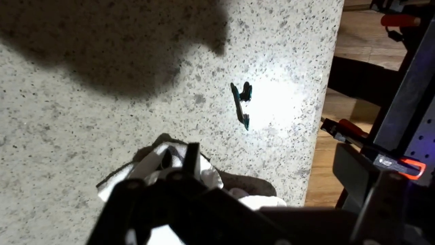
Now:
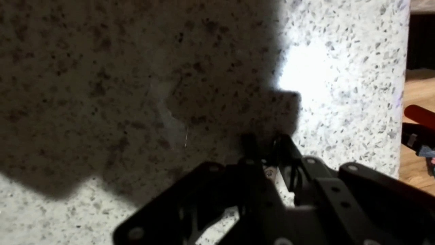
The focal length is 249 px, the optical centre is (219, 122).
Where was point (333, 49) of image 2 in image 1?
[295, 51]
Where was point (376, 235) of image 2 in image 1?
on the gripper
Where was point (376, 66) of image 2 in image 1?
[314, 67]
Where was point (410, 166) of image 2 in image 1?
hidden
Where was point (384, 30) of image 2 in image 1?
[321, 49]
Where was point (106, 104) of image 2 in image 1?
[176, 46]
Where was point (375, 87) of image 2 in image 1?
[312, 78]
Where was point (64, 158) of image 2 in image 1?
[141, 70]
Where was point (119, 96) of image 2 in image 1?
[184, 44]
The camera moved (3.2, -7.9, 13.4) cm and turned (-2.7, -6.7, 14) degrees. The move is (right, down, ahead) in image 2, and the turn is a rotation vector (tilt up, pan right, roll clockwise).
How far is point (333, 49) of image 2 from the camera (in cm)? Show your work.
Match in image 1: (295, 51)
Lens distortion: small
Without the rotation = (295, 51) rotated by (2.7, 6.7, -14) degrees = (307, 14)
Shift in y = 14 - 49 = -35 px
Pixels from centre = 14 - 122 = -108 px
Depth = (focal length · move down - pixels from centre · move ahead) / shift = (249 · (-7.9) - (-108) · 13.4) / (-35) = (-1967.1 - (-1447.2)) / (-35) = -519.9 / (-35) = 14.9 cm
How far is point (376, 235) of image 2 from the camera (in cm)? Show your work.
Match in image 1: it moves with the camera, so can't triangulate
Depth by eye ≈ 7.3 cm
